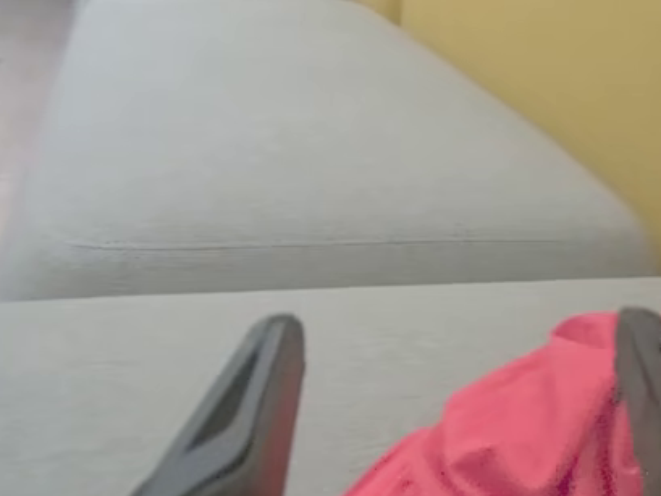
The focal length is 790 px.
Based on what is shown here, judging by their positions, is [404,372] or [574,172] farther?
[574,172]

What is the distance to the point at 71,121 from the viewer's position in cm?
79.6

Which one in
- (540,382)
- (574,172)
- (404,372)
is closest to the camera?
(540,382)

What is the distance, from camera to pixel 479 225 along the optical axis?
0.657 meters

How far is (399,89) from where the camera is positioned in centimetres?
92.7

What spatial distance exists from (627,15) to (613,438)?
0.690 m

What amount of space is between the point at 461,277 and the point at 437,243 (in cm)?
3.5

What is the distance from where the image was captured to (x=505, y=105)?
1024 mm

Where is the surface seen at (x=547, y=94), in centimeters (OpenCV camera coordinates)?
(27.5, -19.6, 98.2)

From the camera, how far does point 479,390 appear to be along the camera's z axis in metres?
0.290

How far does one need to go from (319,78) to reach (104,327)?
56.6 centimetres

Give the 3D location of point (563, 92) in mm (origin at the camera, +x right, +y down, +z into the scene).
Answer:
(286, -192, 948)

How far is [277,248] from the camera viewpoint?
0.613m

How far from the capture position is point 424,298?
463 mm

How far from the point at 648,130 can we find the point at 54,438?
2.127 feet

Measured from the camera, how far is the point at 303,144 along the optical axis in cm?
72.0

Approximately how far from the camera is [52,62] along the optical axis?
91.38 inches

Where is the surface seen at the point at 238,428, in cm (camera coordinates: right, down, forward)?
(-0.9, 1.9, 8.5)

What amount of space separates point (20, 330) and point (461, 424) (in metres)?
0.242

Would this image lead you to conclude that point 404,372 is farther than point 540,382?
Yes

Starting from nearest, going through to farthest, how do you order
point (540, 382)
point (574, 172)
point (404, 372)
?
point (540, 382) → point (404, 372) → point (574, 172)

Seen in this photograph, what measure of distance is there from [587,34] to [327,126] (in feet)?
1.163
